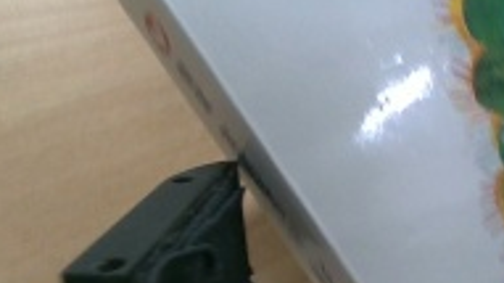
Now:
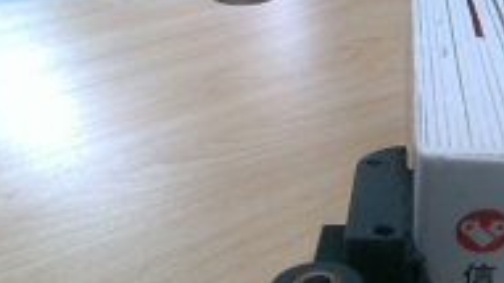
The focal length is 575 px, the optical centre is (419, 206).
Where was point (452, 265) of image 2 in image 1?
moved
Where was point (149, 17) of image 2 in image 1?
out of view
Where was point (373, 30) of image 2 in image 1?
out of view
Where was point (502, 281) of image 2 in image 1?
moved
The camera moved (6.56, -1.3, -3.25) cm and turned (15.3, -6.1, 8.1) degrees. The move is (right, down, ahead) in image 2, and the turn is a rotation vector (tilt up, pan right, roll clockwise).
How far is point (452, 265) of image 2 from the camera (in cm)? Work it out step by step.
Same point in image 1: it moved, so can't triangulate
Estimated depth ≈ 8.1 cm
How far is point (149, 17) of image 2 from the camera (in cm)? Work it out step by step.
Same point in image 1: out of view, so can't triangulate
Estimated depth ≈ 41.0 cm
